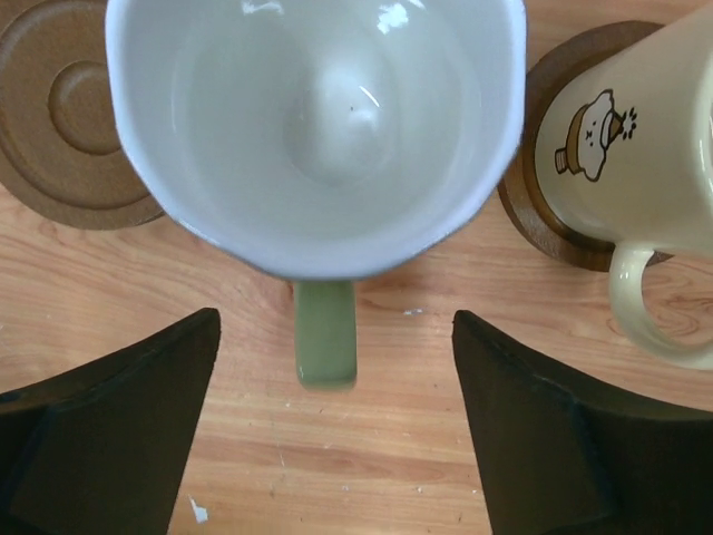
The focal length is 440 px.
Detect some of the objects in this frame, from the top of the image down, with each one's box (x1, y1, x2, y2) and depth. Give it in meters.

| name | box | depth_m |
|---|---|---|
| brown wooden coaster | [0, 0, 163, 230] | 0.195 |
| white mug | [535, 4, 713, 369] | 0.130 |
| brown wooden coaster | [498, 21, 662, 272] | 0.198 |

